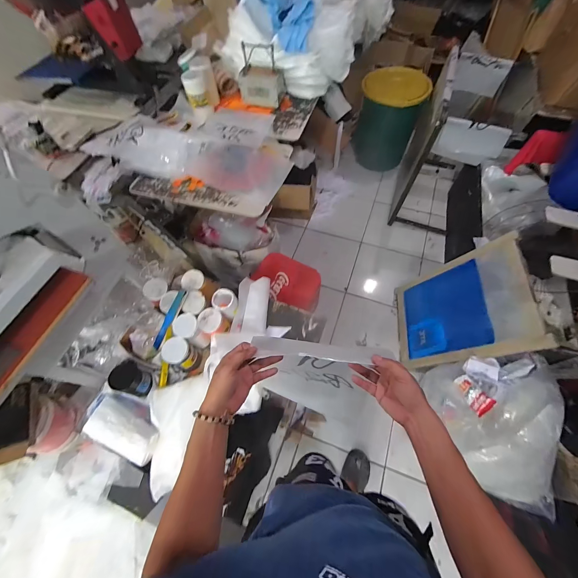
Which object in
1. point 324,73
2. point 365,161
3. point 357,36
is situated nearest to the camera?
point 324,73

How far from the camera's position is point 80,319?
3.031 feet

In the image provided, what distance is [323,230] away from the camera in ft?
6.11

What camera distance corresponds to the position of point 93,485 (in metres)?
1.29

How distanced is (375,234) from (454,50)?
1043 mm

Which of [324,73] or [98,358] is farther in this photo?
[98,358]

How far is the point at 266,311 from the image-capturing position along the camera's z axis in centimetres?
120.0

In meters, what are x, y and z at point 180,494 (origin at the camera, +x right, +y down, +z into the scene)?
(-0.160, 0.305, 0.417)

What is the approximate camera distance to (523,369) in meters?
1.06

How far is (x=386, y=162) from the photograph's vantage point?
1998 mm

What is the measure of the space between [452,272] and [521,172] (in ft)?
2.46

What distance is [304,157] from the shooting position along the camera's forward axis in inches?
65.98

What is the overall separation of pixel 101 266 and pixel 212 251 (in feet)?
1.68

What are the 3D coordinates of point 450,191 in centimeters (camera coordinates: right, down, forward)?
(115.6, -70.1, 190.0)

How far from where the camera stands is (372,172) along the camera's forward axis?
2041 mm

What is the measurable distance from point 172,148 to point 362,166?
59.62 inches

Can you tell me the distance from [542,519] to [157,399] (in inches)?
61.60

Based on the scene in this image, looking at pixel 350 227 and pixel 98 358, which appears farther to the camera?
pixel 350 227

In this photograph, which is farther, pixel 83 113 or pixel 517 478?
pixel 83 113

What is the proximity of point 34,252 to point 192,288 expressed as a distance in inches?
19.01

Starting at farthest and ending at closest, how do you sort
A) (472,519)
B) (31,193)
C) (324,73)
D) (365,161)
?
(365,161), (324,73), (31,193), (472,519)

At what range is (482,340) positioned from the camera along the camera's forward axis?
107.7cm

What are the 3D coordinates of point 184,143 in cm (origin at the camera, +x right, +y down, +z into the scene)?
(-39.3, -55.6, 103.0)
